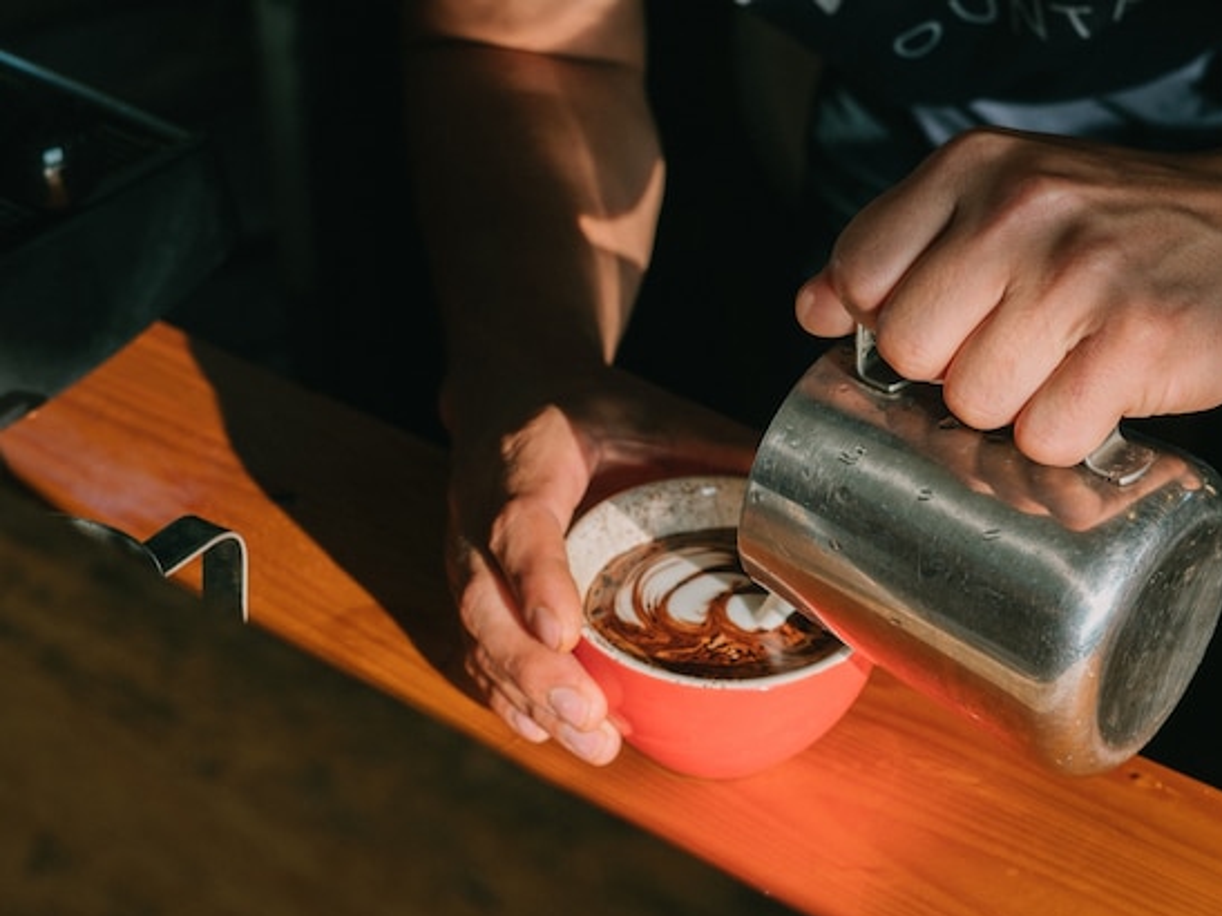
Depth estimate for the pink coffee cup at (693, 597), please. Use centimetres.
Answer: Roughly 58.9 centimeters.
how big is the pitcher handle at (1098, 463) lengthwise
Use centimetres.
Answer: Roughly 7.0 centimeters.
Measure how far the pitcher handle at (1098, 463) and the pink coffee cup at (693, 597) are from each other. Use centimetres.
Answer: Roughly 13.7 centimeters.
